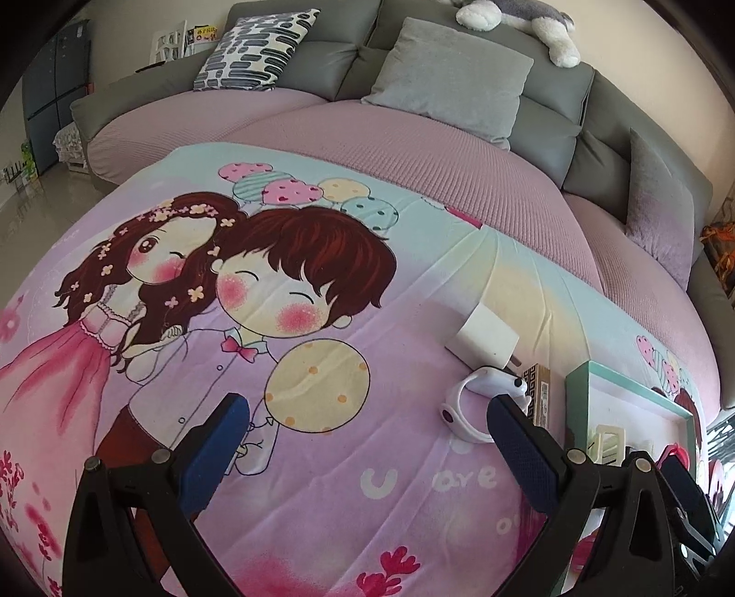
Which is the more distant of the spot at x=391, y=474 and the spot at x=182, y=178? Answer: the spot at x=182, y=178
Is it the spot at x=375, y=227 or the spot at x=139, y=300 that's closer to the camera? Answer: the spot at x=139, y=300
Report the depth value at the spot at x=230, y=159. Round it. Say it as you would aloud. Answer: thirty centimetres
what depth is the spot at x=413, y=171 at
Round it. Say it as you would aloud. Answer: thirty-eight centimetres
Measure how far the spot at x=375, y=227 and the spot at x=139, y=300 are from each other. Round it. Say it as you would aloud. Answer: twenty-two centimetres
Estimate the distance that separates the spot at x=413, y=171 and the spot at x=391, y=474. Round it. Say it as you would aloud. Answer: thirty-nine centimetres
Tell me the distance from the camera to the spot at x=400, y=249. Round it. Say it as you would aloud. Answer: twenty-five centimetres
